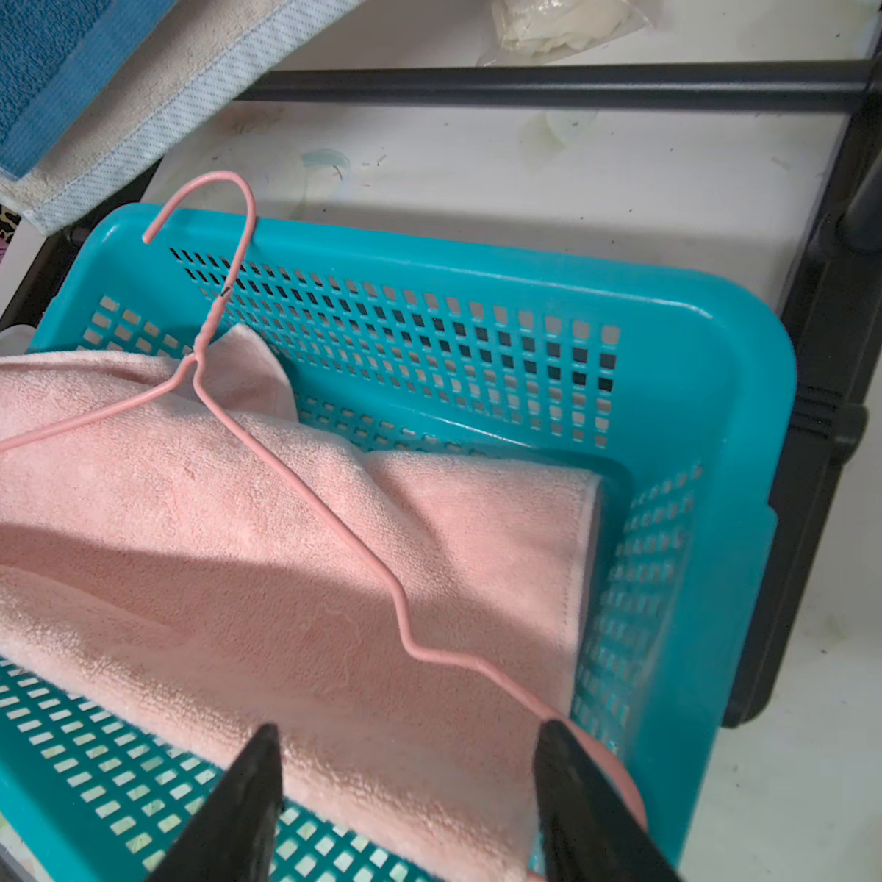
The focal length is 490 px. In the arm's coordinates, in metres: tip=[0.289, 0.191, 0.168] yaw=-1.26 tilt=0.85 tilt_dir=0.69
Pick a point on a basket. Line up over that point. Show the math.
Basket: at (613, 369)
Going straight down, the gripper lands at: (518, 687)
Error right in the picture ≈ 0.046 m
Error up in the picture ≈ 0.109 m
Picture right, in the arm's axes = (cos(yaw), sin(yaw)) = (cos(-1.26), sin(-1.26)) = (0.306, -0.952)
Picture up, in the arm's axes = (-sin(yaw), cos(yaw)) = (0.952, 0.306)
Move = error right × picture right + error up × picture up = 0.046 × (0.306, -0.952) + 0.109 × (0.952, 0.306) = (0.118, -0.010) m
Goal = tip + move = (0.289, 0.191) + (0.118, -0.010) = (0.407, 0.181) m
Distance to move = √(0.118² + (-0.010)²) = 0.118 m
Lined up already (within 0.02 m)? 0.118 ≥ 0.02, so no
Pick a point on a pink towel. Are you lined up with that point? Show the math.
Pink towel: at (123, 553)
Going straight down, the gripper lands at: (518, 687)
Error right in the picture ≈ -0.199 m
Error up in the picture ≈ 0.053 m
Picture right, in the arm's axes = (cos(yaw), sin(yaw)) = (cos(-1.26), sin(-1.26)) = (0.306, -0.952)
Picture up, in the arm's axes = (-sin(yaw), cos(yaw)) = (0.952, 0.306)
Move = error right × picture right + error up × picture up = -0.199 × (0.306, -0.952) + 0.053 × (0.952, 0.306) = (-0.010, 0.206) m
Goal = tip + move = (0.289, 0.191) + (-0.010, 0.206) = (0.279, 0.397) m
Distance to move = √((-0.010)² + 0.206²) = 0.206 m
Lined up (within 0.02 m)? 0.206 ≥ 0.02, so no
